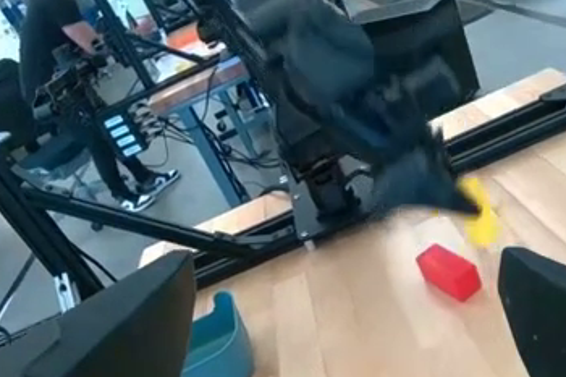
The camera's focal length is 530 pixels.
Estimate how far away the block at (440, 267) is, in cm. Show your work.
Real span ~ 6.6 cm
Edges: (420, 255), (479, 289)
Apparent span = sqrt((479 - 420)**2 + (289 - 255)**2) = 68 px
Depth = focal length * real span / apparent span = 530 * 6.6 / 68 = 51.4 cm
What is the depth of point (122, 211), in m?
0.68
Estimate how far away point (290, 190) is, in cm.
80.3
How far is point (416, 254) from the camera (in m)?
0.60
